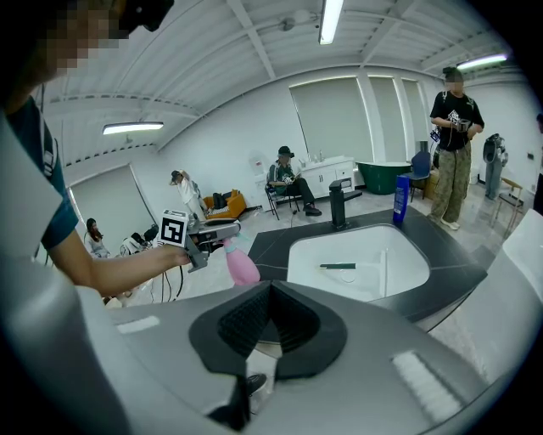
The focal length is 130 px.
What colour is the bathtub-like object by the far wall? Dark green
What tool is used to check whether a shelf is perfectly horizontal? A spirit level
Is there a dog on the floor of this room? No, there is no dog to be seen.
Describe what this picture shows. A wide fisheye view from a gripper shows a white sink set in a dark countertop, with several people standing or sitting around a bright white room.
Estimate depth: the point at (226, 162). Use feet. 10.1 feet
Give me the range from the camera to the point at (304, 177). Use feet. 8.0 feet
